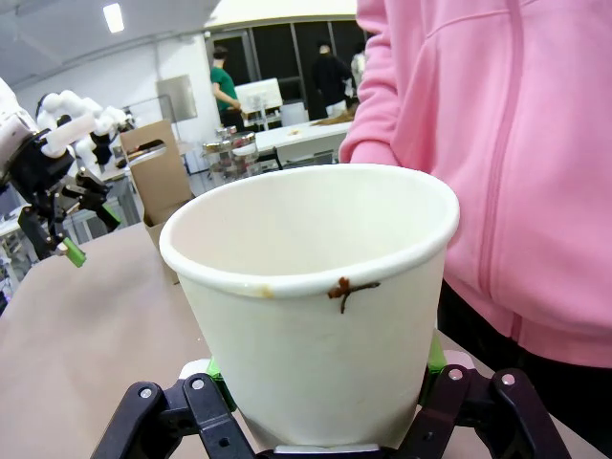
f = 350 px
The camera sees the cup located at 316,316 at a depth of 6.7 centimeters.
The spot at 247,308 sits 6.9 centimeters from the camera.
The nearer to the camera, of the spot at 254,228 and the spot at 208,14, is the spot at 254,228.
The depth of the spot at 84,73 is 456.9 centimeters.
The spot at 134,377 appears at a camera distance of 30.6 centimeters.
